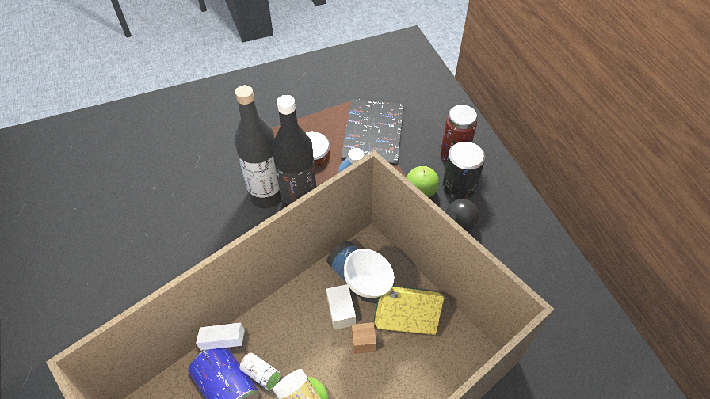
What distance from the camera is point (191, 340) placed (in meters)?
0.97

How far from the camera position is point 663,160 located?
3.476 ft

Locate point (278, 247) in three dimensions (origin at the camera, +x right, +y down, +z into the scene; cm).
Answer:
(-13.3, 8.3, 96.7)

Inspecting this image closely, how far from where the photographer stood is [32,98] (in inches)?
93.69

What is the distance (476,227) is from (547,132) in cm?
40.4

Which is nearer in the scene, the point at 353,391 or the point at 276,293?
the point at 353,391

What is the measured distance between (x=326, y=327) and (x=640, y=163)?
0.71m

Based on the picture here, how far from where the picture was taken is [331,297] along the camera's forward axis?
1.02 m

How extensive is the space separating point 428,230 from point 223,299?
1.228 ft

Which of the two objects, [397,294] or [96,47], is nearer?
[397,294]

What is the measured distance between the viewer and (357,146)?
127.1 cm

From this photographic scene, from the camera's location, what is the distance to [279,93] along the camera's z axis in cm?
139.1

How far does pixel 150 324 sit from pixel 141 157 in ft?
1.75

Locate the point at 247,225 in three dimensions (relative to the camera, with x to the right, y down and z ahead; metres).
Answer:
(-0.224, 0.054, 1.160)

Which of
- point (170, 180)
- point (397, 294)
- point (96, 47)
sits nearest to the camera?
point (397, 294)

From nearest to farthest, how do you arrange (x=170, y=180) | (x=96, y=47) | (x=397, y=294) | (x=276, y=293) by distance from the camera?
(x=397, y=294)
(x=276, y=293)
(x=170, y=180)
(x=96, y=47)

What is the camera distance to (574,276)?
3.568ft

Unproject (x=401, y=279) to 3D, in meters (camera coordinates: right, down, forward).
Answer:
(0.090, 0.155, 1.082)

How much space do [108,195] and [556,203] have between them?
3.576 ft

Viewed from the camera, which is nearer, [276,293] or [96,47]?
[276,293]

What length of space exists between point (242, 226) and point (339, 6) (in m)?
1.90

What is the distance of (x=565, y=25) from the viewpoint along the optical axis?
1212mm

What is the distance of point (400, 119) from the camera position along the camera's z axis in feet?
4.33
